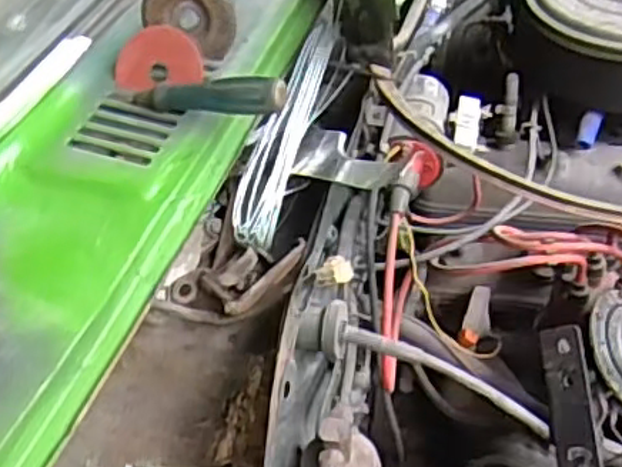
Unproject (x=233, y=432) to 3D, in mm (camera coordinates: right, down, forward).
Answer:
(-56, 141, 567)

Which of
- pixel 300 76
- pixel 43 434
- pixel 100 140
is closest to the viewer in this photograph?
pixel 43 434

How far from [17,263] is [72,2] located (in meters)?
0.278

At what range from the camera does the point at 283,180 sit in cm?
65.3

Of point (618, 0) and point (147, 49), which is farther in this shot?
point (618, 0)

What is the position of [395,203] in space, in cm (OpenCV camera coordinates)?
(7.3, -2.6, 69.3)

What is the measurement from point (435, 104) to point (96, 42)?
1.030 ft

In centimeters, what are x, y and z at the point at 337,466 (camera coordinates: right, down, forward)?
(2.0, 17.4, 60.0)

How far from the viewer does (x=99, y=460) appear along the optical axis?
581mm

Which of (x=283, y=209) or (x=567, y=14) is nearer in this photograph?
(x=283, y=209)

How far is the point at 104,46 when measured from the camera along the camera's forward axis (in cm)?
64.9

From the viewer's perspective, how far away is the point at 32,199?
54.7cm

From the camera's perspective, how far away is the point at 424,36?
955mm

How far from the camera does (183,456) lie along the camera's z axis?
0.580 m

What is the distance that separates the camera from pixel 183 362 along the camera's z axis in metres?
0.608

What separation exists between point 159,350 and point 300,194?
0.185 m

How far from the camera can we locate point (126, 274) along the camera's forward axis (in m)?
0.519

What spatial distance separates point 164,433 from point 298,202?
0.744ft

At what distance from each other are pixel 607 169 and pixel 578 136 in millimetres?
48

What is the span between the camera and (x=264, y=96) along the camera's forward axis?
0.572 m

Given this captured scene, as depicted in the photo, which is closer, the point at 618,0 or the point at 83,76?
the point at 83,76

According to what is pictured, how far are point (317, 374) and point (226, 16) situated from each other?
0.324 meters

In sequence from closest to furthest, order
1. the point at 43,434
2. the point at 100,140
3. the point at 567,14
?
the point at 43,434 < the point at 100,140 < the point at 567,14
